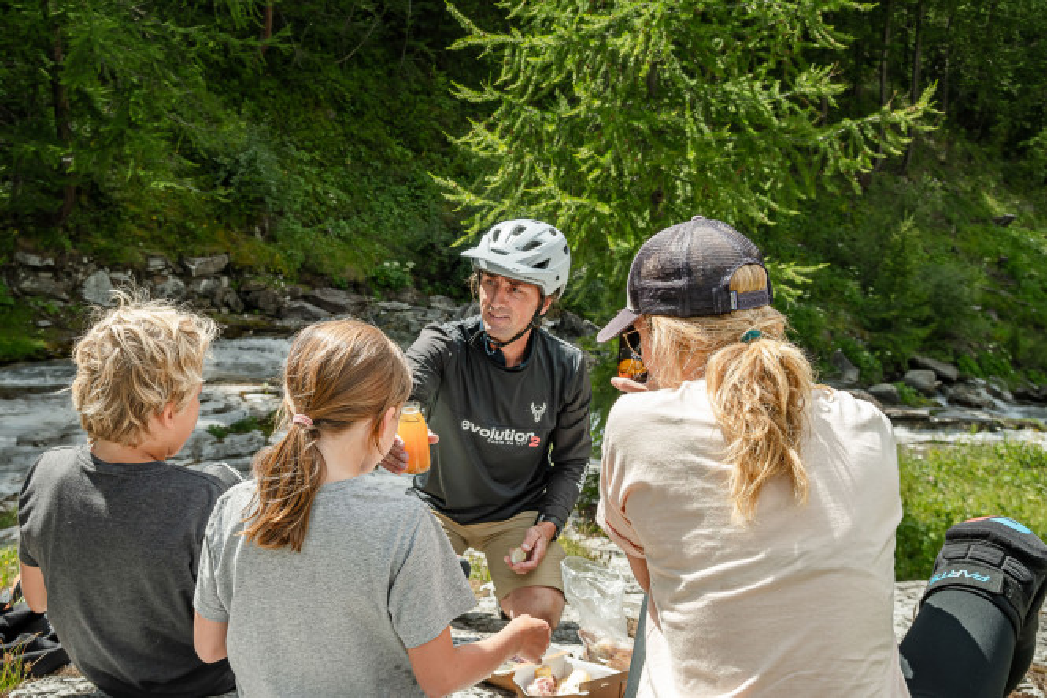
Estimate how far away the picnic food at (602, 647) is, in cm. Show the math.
Edge pixels: (579, 636), (632, 653)
True size: about 24.5 cm
Apparent size = sqrt((632 - 579)^2 + (653 - 636)^2) = 56 px
Focal length: about 810 px
Distance from the camera = focal length * true size / apparent size = 810 * 24.5 / 56 = 354.4 cm
